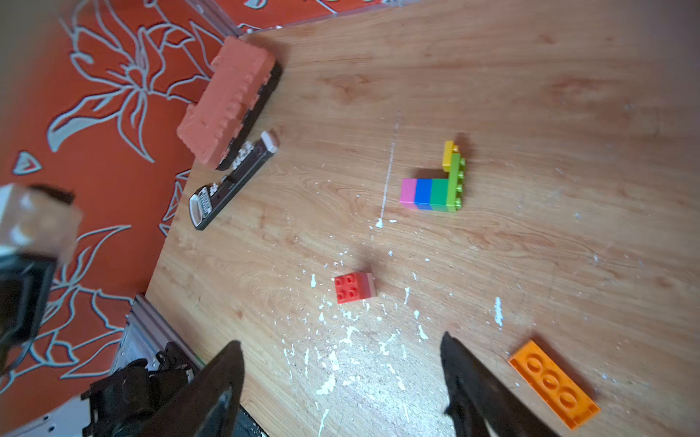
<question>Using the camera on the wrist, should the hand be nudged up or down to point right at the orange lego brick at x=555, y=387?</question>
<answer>down</answer>
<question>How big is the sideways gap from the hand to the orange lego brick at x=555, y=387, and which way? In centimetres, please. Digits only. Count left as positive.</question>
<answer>-20.3</answer>
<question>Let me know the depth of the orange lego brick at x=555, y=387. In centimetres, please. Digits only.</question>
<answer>23.5</answer>
